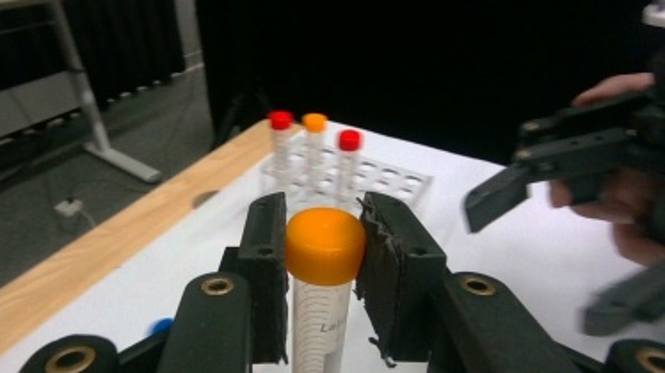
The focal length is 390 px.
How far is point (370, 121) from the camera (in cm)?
122.1
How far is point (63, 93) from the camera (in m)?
1.56
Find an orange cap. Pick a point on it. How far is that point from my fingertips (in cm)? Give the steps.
Where the fingertips would meet: at (321, 239), depth ≈ 11.4 cm
Orange cap: at (326, 237), depth ≈ 8.9 cm
Ahead = object depth - fingertip depth = 8.9 - 11.4 = -2.5 cm
Right of the fingertips ≈ -0.1 cm
Down from the fingertips ≈ -0.2 cm
Total distance = √(ahead² + right² + down²) = √((-2.5)² + (-0.1)² + (-0.2)²) = 2.5 cm
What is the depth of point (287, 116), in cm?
36.0
